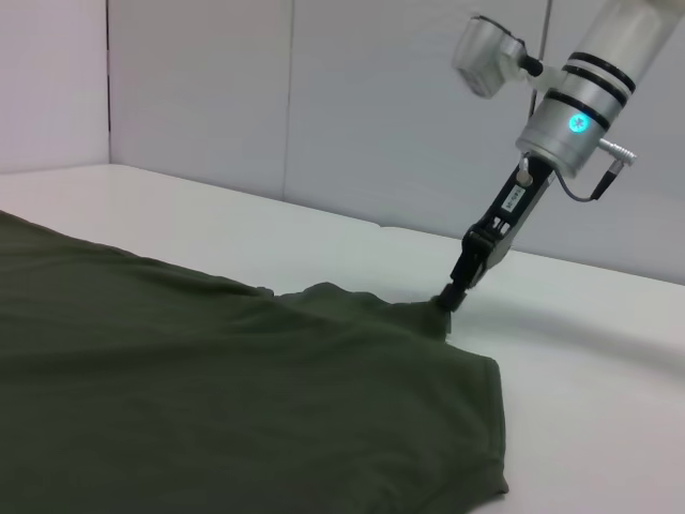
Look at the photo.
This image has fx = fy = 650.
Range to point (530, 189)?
0.533 m.
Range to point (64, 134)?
1.116 m.
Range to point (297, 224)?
0.925 m.
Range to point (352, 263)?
0.771 m.
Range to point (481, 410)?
0.454 m.
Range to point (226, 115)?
1.066 m.
